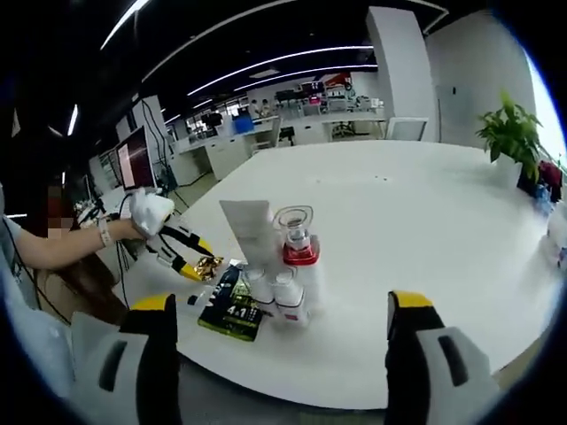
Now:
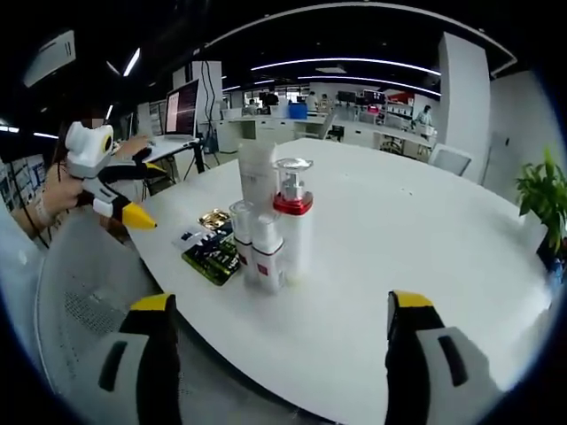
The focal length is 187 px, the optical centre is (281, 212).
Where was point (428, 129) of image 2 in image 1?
[373, 102]
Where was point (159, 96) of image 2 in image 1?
[106, 148]
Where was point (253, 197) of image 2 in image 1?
[259, 256]
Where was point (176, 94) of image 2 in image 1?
[125, 146]
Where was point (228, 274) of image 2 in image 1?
[254, 327]
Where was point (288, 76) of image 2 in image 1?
[224, 91]
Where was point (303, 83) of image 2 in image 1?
[240, 94]
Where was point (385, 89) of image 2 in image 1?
[321, 77]
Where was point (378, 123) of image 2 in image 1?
[323, 111]
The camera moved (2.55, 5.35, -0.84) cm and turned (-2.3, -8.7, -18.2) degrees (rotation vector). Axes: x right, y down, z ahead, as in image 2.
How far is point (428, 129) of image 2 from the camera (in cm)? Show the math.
Same point in image 1: (373, 102)
Lens distortion: too large to triangulate
Depth ≈ 311.3 cm
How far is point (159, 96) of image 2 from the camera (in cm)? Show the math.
Same point in image 1: (106, 148)
Lens distortion: too large to triangulate
Depth ≈ 355.8 cm
